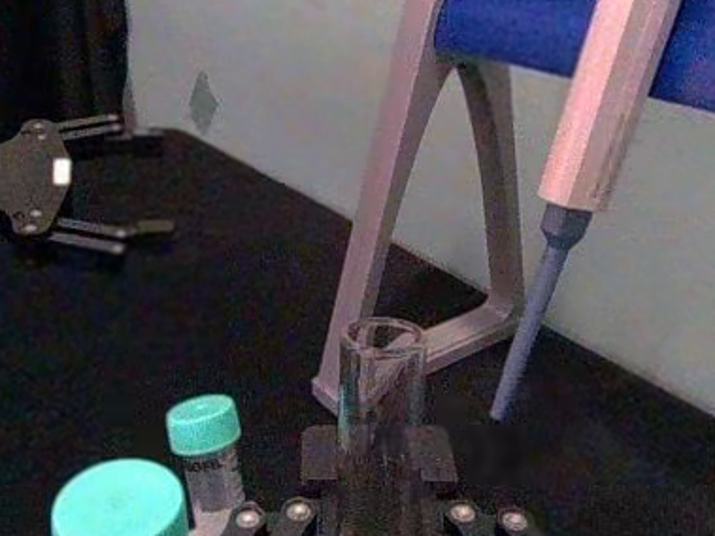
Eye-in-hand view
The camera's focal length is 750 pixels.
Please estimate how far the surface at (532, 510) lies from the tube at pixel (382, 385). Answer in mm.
263
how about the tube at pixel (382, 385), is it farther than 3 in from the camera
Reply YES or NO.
YES
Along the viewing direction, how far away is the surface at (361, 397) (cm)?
14.1
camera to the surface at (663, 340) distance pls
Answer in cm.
45.6
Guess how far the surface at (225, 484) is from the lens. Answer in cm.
23.4
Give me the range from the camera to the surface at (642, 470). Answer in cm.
39.6
